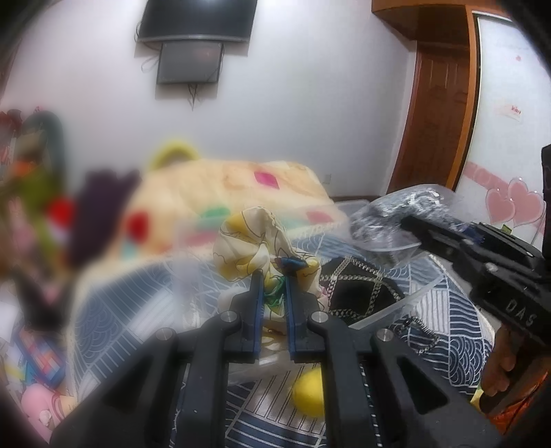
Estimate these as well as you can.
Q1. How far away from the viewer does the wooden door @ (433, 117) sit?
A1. 143.9 cm from the camera.

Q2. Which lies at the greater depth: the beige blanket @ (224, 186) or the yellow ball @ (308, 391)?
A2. The beige blanket, it's more distant.

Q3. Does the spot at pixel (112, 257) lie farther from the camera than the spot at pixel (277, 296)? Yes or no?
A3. yes

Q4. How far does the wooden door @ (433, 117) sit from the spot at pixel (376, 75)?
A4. Best guess: 68.8 cm.

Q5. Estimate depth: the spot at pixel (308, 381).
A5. I'd say 12.9 cm.

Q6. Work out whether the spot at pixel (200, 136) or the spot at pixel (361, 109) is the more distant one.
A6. The spot at pixel (361, 109) lies farther out.

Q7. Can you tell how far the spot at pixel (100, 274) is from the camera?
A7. Close to 21.4 cm.

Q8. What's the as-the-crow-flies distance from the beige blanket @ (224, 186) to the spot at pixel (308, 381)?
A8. The distance is about 58.8 cm.

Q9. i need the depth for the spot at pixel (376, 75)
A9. Roughly 146.5 cm from the viewpoint.

